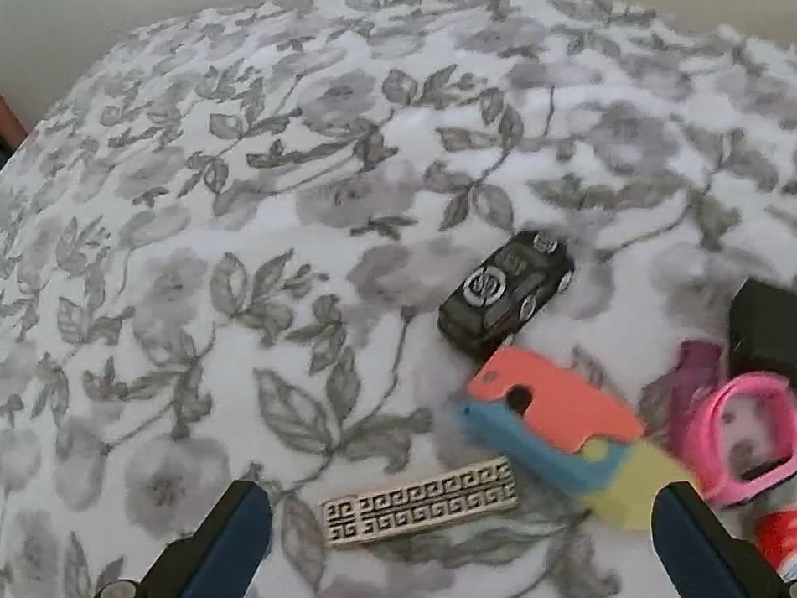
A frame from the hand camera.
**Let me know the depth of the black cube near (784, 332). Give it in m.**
Estimated at 0.192 m.

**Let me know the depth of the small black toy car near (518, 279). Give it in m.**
Estimated at 0.224 m.

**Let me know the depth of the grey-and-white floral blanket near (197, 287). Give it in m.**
Estimated at 0.283 m.

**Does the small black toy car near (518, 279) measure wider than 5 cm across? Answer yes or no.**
no

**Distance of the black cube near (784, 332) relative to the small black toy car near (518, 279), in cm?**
It's about 12.1 cm.

